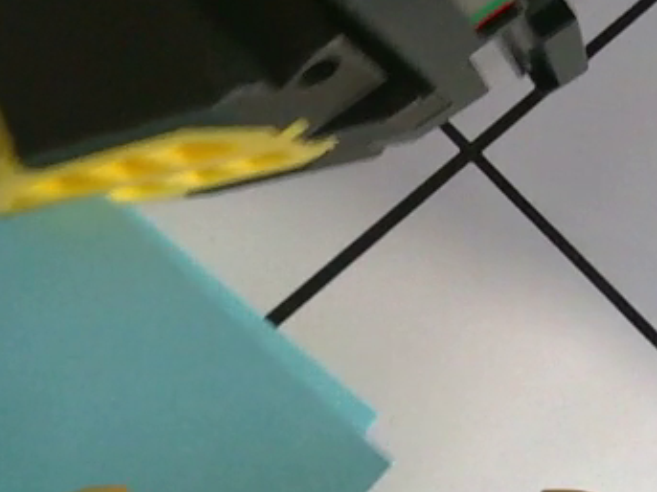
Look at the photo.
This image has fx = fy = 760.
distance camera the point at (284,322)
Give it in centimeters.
Roughly 17.7 cm

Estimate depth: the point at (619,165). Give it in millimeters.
Roughly 210 mm

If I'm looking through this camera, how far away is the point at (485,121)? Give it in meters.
Roughly 0.207 m

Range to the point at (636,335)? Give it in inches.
Roughly 7.6 in

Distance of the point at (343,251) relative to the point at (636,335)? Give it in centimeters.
Roughly 7.8 cm

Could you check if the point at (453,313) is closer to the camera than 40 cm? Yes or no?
Yes

